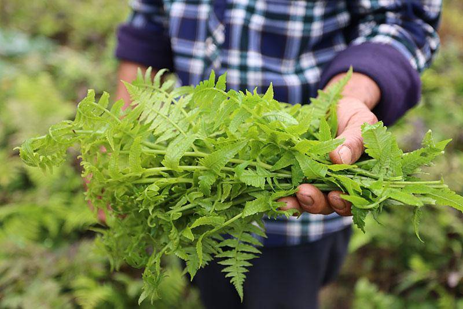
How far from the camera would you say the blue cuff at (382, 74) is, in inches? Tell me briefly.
From the lens, the blue cuff at (382, 74) is about 33.6 inches away.
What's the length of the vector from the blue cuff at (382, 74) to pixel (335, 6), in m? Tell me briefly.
Straight-line distance, the blue cuff at (382, 74) to pixel (335, 6): 0.144 metres.
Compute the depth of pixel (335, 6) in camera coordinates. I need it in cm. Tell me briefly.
The estimated depth of pixel (335, 6) from the camera is 93.2 centimetres.
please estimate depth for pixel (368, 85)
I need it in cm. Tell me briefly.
The camera is separated from pixel (368, 85) by 85.4 centimetres.
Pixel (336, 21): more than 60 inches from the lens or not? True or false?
False
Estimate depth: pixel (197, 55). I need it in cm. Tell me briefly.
Looking through the camera, pixel (197, 55) is about 97.8 centimetres away.
